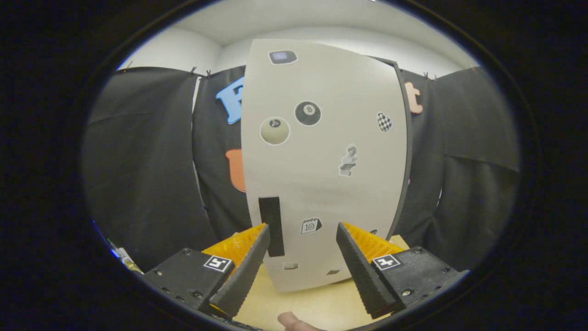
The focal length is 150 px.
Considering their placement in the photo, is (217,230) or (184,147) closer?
(184,147)

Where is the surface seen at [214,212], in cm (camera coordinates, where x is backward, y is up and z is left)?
(-95.9, -34.6, 62.5)

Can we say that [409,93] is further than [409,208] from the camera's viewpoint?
No

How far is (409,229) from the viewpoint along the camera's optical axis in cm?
90.6

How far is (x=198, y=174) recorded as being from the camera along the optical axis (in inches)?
35.82

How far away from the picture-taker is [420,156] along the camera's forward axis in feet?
2.55

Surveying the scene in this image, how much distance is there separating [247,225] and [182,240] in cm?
54.8

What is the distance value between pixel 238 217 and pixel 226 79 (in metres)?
1.17

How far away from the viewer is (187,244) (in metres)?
0.75

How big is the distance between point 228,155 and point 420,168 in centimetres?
130.1

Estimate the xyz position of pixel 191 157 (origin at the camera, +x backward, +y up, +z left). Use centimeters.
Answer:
(-85.3, 11.2, 74.9)

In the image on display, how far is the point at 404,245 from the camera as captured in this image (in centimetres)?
66.1

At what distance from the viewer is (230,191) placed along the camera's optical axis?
3.008 ft

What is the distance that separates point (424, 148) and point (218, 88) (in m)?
1.57

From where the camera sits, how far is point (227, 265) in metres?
0.07

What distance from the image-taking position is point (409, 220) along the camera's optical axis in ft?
2.92
